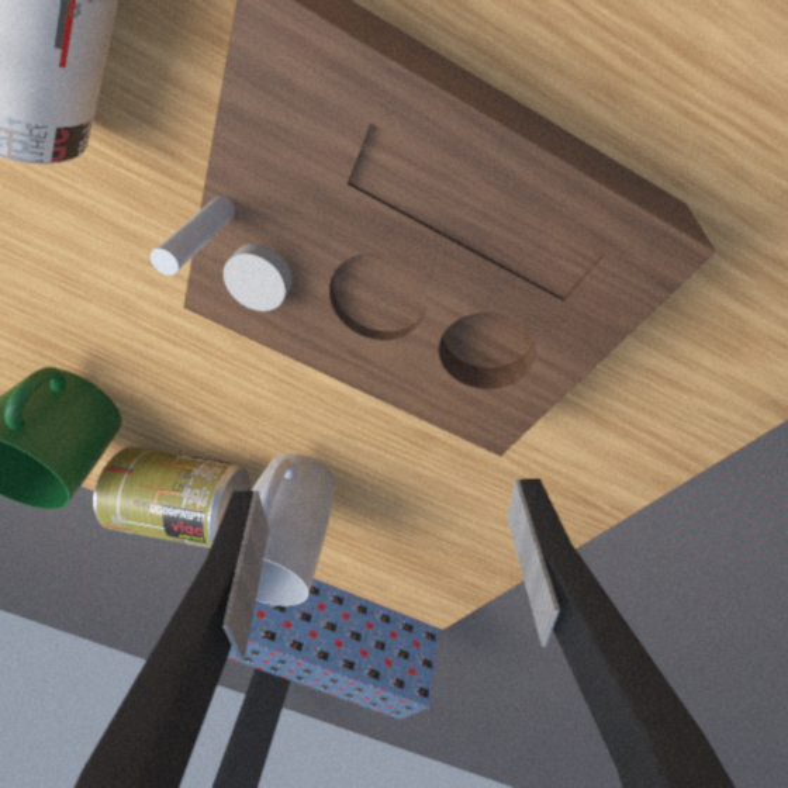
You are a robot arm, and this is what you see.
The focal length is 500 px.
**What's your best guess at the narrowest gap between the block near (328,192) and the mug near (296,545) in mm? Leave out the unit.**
117

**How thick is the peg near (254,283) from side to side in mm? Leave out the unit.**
31

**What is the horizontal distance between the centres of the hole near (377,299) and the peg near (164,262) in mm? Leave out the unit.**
83

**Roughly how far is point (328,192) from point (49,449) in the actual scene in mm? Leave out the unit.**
302

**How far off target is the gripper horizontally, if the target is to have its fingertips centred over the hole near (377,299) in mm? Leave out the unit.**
35

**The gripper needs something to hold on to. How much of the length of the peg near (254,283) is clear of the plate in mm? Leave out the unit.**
11

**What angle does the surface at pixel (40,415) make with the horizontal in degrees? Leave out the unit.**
87

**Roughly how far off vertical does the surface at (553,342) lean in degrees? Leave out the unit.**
90

